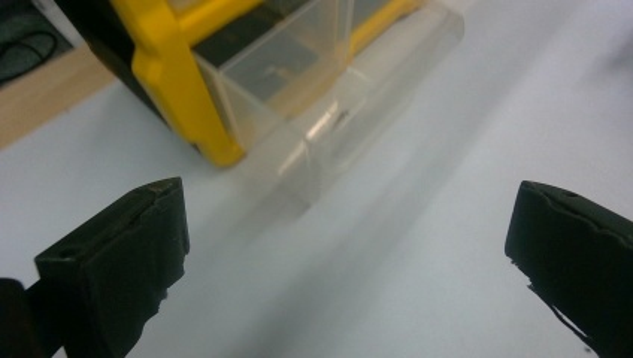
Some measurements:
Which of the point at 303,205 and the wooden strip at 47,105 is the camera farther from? wooden strip at 47,105
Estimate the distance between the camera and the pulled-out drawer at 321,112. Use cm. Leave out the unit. 27.1
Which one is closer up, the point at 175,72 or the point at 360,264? point at 175,72
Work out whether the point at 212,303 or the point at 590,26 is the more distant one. point at 590,26
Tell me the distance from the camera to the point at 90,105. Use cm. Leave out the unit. 27.7
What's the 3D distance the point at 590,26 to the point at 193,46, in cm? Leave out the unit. 37.8
